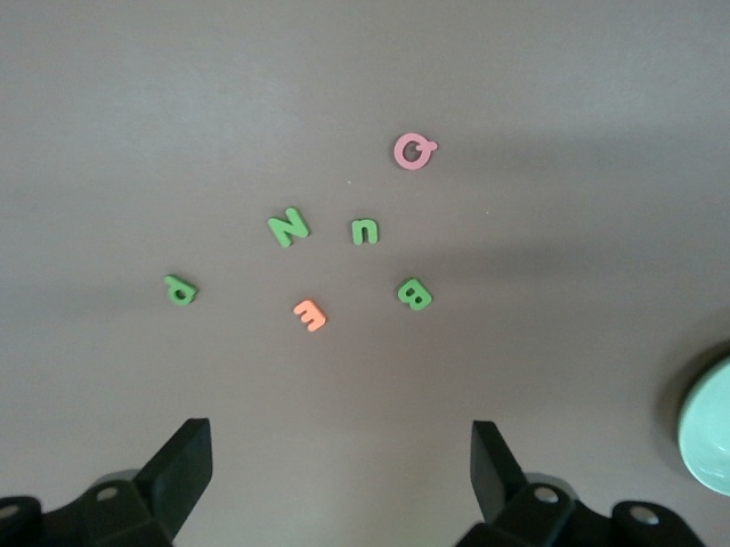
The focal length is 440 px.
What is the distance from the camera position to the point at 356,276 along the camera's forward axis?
450 mm

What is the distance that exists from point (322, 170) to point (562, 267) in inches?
10.13

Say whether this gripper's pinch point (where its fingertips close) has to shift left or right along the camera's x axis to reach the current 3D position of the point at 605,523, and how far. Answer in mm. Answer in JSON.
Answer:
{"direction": "right", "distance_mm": 65}

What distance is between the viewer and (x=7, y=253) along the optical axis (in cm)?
44.9

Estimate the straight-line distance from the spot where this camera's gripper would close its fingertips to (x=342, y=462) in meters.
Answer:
0.39

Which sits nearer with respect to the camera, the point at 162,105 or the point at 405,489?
the point at 162,105

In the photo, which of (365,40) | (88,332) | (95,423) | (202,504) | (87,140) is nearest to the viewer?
(365,40)

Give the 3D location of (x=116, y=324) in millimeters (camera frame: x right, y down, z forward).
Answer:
(-271, 49, 472)

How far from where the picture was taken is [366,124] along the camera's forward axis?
1.325 feet

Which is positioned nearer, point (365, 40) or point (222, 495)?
point (365, 40)

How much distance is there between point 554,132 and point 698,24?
5.51 inches

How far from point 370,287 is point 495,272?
0.13 metres

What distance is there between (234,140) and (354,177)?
4.58 inches

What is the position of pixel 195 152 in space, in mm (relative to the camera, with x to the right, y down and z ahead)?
(-163, -119, 414)

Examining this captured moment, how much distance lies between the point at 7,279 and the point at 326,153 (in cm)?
36.2

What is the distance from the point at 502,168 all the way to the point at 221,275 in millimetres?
296

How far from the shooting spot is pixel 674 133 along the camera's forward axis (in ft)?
1.32

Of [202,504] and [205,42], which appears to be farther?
[202,504]

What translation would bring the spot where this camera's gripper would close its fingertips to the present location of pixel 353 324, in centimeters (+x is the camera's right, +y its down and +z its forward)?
(-0.6, -1.4, 30.3)

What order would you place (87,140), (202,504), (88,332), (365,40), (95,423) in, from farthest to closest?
(202,504), (95,423), (88,332), (87,140), (365,40)

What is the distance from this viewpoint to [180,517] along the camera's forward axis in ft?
0.42

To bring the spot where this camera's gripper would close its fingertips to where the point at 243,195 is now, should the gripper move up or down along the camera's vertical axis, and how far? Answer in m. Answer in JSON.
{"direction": "up", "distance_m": 0.142}

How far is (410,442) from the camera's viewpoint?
514 millimetres

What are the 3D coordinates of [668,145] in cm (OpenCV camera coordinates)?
(27.8, -12.3, 40.5)

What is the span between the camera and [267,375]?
0.49 metres

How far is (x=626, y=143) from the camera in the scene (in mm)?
405

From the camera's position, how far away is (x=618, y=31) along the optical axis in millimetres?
376
